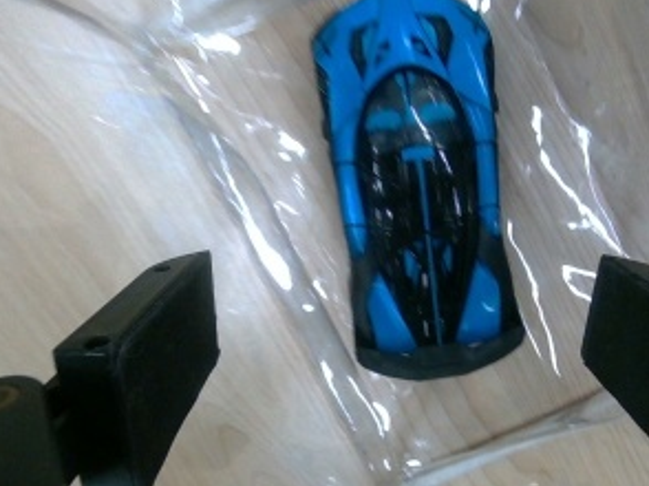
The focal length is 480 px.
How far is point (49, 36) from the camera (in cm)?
19.3
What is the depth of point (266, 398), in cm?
23.3
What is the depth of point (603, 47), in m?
0.198
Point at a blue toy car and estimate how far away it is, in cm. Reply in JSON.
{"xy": [402, 47], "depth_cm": 17.4}
